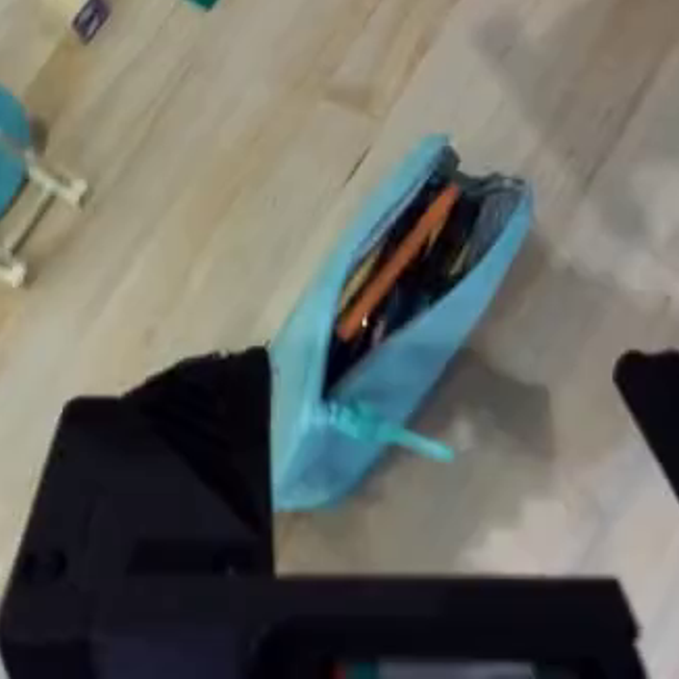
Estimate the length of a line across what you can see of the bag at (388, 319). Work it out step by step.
Physical size ≈ 22.2 cm
Opposite edges: (326, 505), (447, 144)
Size in the image = √((447 - 326)² + (505 - 144)²) = 381 px
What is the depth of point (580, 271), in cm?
47.6
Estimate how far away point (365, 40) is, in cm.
51.4
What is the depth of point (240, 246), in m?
0.498
